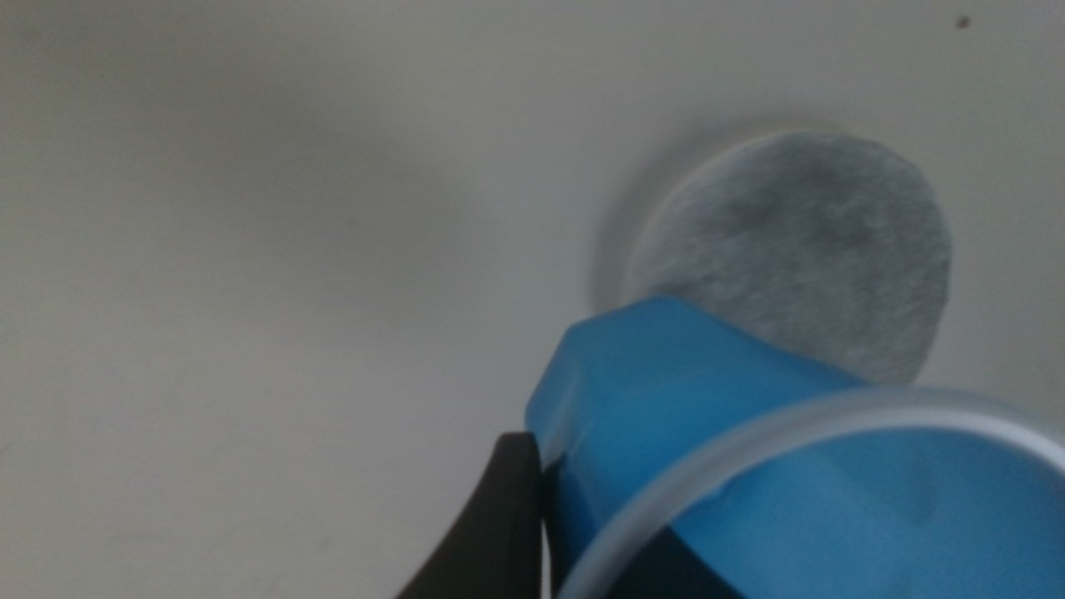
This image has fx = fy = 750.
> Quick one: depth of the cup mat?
208 millimeters, roughly.
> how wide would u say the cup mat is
I'd say 59 millimeters.
